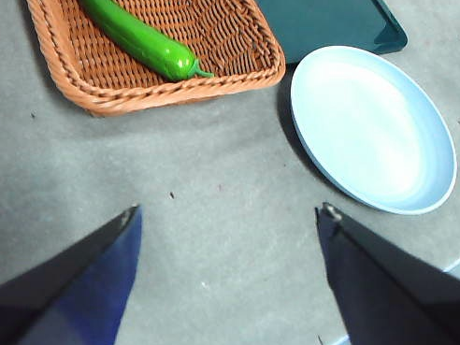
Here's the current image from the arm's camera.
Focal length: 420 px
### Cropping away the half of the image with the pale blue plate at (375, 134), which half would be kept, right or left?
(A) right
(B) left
B

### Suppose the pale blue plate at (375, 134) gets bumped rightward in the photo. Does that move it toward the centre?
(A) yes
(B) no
B

